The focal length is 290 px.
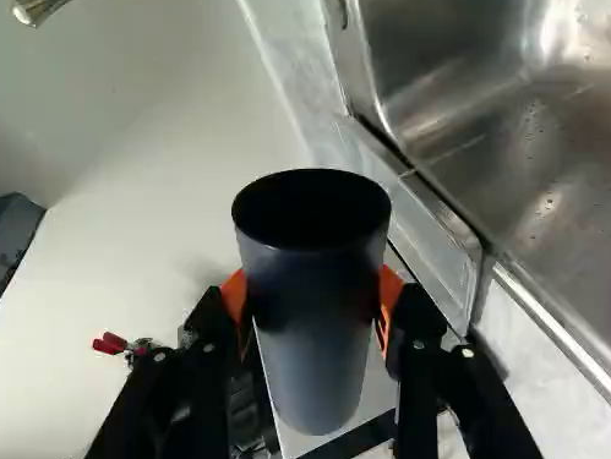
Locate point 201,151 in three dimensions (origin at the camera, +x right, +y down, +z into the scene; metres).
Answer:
(-0.177, -0.134, 0.500)

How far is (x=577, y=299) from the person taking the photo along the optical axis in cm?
21.4

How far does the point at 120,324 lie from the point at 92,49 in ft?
2.034

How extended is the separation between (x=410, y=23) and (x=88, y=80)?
1.352 ft

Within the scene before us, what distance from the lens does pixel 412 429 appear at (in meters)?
0.095

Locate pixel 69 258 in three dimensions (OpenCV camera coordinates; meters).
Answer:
(-0.449, 0.056, 0.563)

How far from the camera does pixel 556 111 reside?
30.1 cm

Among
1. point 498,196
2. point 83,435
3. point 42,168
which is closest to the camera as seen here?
point 498,196

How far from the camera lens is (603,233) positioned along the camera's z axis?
0.758ft

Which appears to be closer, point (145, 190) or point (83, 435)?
point (145, 190)

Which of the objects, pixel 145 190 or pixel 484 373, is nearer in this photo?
pixel 484 373

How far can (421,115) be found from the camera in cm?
36.1

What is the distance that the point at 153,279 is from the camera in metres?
0.667

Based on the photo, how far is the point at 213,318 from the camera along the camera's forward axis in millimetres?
138

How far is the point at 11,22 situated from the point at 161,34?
0.528 ft

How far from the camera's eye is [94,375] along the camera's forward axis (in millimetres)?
840

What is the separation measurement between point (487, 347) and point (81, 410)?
3.902ft

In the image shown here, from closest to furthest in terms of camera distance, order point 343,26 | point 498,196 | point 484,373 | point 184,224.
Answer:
point 484,373 < point 498,196 < point 343,26 < point 184,224

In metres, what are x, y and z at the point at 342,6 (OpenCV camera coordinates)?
(0.039, -0.235, 0.300)

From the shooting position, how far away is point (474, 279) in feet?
0.960

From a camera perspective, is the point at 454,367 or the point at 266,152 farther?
the point at 266,152

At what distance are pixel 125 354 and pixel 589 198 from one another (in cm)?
78.5

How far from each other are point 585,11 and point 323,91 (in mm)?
314
